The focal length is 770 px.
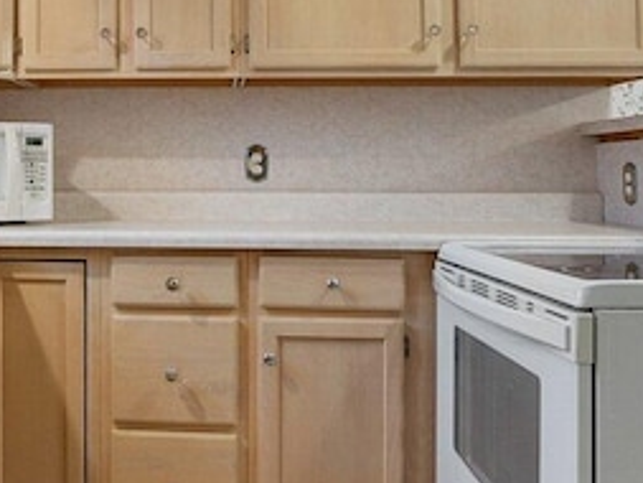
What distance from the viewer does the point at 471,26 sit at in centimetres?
234

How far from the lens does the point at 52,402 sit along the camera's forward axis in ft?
6.44

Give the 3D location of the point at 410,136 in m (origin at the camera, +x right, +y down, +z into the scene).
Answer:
(0.28, -0.36, 2.70)

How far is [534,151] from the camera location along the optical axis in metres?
2.76

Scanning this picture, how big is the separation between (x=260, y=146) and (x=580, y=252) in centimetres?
115

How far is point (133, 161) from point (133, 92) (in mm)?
237

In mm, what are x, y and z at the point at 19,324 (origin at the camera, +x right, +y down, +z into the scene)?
(-797, 222, 1933)

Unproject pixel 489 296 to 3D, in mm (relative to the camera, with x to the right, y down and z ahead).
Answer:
(304, 101, 1601)

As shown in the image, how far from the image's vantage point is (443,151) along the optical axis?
2714mm

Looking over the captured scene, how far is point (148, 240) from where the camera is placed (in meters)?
1.95

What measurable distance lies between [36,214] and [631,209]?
5.83 ft

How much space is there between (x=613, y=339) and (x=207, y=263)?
40.2 inches

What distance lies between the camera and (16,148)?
6.78 feet

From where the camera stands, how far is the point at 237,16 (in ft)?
7.44

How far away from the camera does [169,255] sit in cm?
198

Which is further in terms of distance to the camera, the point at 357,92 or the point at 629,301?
the point at 357,92

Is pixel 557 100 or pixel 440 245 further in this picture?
pixel 557 100

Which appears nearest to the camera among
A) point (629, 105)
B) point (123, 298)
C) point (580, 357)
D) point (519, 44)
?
point (580, 357)

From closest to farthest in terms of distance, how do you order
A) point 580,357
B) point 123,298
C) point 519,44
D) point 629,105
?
1. point 580,357
2. point 123,298
3. point 519,44
4. point 629,105

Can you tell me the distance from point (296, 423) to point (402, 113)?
115cm

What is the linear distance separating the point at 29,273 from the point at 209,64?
0.82 meters

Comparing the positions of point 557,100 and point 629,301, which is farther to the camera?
point 557,100

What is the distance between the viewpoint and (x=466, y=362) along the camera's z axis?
1793 mm
